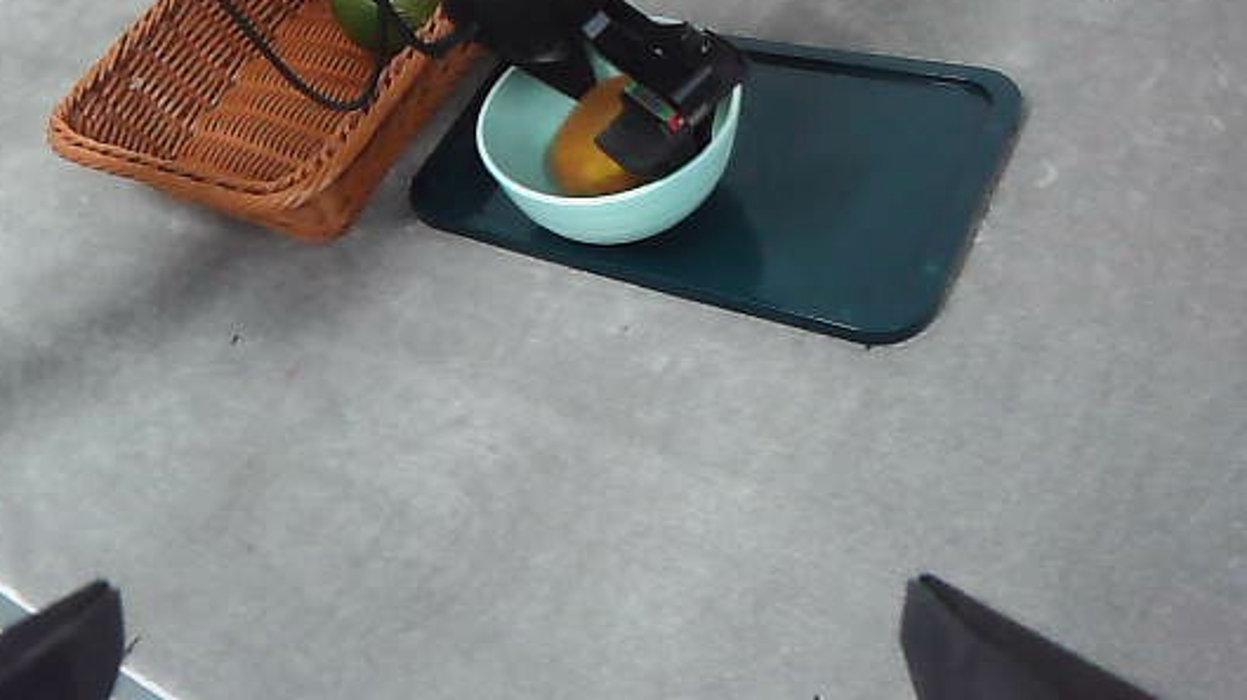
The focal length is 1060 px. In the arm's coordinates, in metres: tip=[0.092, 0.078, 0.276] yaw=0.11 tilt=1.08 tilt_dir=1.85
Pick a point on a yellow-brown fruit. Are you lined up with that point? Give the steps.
Yellow-brown fruit: pixel (581, 149)
Going straight down, the gripper lands: below the picture
Offset right in the picture ≈ -0.029 m
Offset up in the picture ≈ 0.323 m
Picture right, in the arm's axes = (cos(yaw), sin(yaw)) = (cos(0.11), sin(0.11)) = (0.994, 0.110)
Picture up, in the arm's axes = (-sin(yaw), cos(yaw)) = (-0.110, 0.994)
Move = offset right * picture right + offset up * picture up = -0.029 * (0.994, 0.110) + 0.323 * (-0.110, 0.994) = (-0.064, 0.318) m
Goal = tip + move = (0.092, 0.078) + (-0.064, 0.318) = (0.028, 0.396) m
Distance to move = sqrt((-0.064)^2 + 0.318^2) = 0.324 m
Lined up (within 0.02 m)? 0.324 >= 0.02, so no
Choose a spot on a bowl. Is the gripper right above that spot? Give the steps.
Bowl: pixel (632, 213)
Going straight down, the gripper lands: below the picture
Offset right in the picture ≈ -0.009 m
Offset up in the picture ≈ 0.280 m
Picture right, in the arm's axes = (cos(yaw), sin(yaw)) = (cos(0.11), sin(0.11)) = (0.994, 0.110)
Picture up, in the arm's axes = (-sin(yaw), cos(yaw)) = (-0.110, 0.994)
Move = offset right * picture right + offset up * picture up = -0.009 * (0.994, 0.110) + 0.280 * (-0.110, 0.994) = (-0.040, 0.277) m
Goal = tip + move = (0.092, 0.078) + (-0.040, 0.277) = (0.052, 0.355) m
Distance to move = sqrt((-0.040)^2 + 0.277^2) = 0.280 m
Lined up (within 0.02 m)? 0.280 >= 0.02, so no
